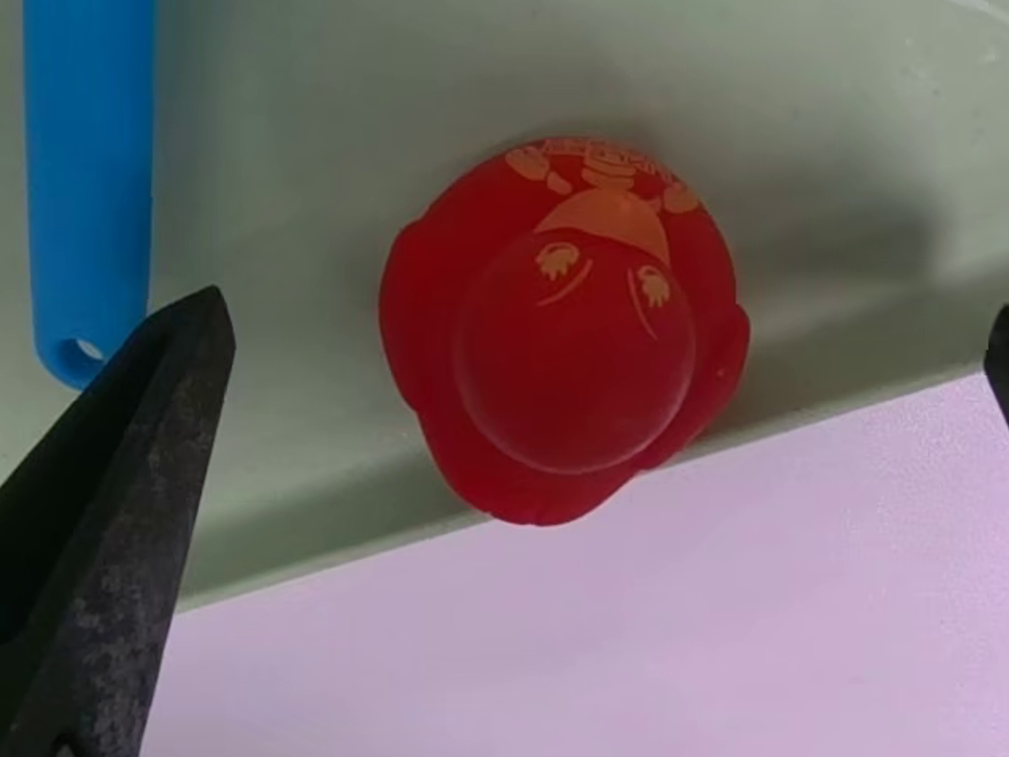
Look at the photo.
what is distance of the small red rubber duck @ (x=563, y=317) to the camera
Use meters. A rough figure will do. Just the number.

0.11

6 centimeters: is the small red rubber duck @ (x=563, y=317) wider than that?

no

